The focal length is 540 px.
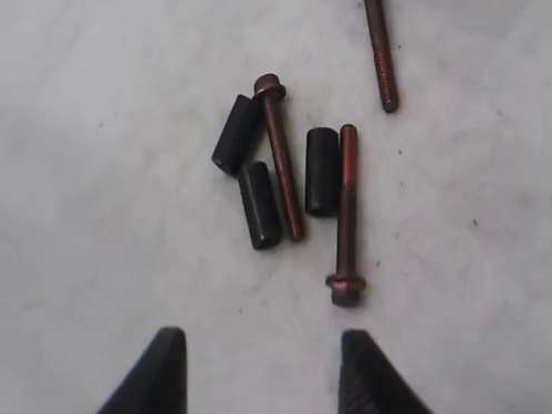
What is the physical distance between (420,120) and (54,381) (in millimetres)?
221

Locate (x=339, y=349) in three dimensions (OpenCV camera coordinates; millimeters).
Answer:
(28, 63, 248)

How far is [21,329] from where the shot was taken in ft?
0.967

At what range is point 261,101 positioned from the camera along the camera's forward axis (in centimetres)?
27.9

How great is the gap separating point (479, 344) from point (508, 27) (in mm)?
144

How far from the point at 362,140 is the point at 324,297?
0.076 m

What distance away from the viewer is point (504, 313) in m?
0.235

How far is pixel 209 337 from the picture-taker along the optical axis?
262 mm

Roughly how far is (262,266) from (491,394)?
112mm

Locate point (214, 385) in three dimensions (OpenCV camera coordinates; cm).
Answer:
(-2.9, 8.2, 25.8)

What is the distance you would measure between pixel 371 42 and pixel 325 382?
163 millimetres

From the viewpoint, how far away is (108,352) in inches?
10.85

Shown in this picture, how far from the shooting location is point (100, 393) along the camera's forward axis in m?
0.273

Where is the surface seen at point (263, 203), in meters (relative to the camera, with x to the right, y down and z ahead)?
(-0.006, -0.002, 0.261)

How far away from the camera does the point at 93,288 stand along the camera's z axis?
0.287 meters

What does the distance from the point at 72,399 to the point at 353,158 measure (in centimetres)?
18.1

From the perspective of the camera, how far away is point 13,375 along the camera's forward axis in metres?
0.290

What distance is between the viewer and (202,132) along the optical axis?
294mm
